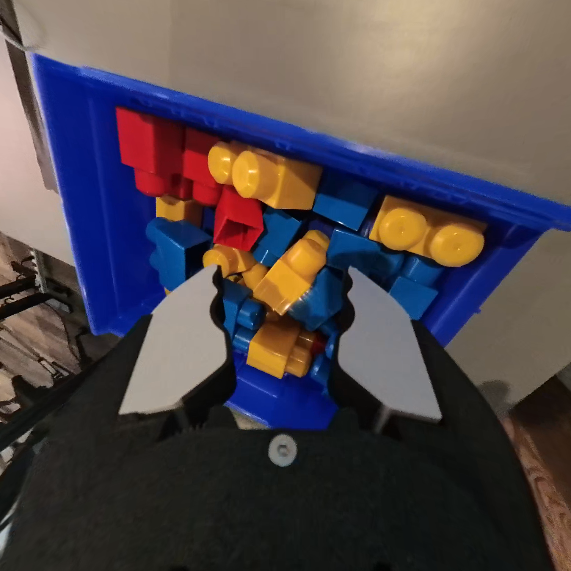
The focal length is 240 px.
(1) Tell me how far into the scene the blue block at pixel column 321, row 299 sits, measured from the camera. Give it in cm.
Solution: 21.2 cm.
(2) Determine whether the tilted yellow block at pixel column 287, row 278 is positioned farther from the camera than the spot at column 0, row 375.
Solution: No.
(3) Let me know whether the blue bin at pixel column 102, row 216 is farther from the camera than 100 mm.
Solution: Yes.
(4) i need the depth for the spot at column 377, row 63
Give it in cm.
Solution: 16.2 cm.
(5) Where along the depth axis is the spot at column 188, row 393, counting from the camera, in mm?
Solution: 63 mm.
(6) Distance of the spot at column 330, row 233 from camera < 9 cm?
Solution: No.
